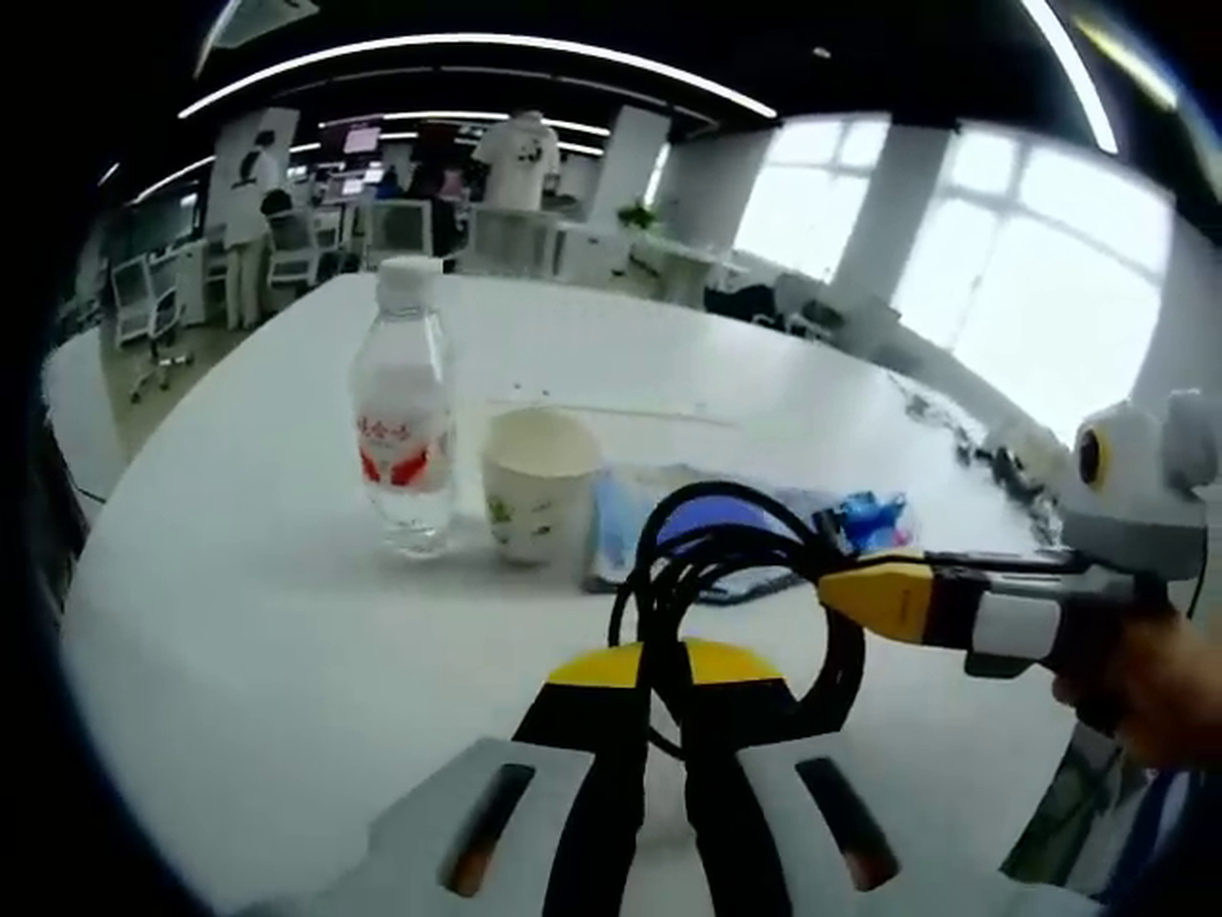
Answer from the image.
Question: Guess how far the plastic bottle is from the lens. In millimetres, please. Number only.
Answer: 157

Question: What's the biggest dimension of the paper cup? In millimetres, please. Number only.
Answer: 97

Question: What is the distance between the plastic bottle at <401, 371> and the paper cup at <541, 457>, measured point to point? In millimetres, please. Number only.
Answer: 90

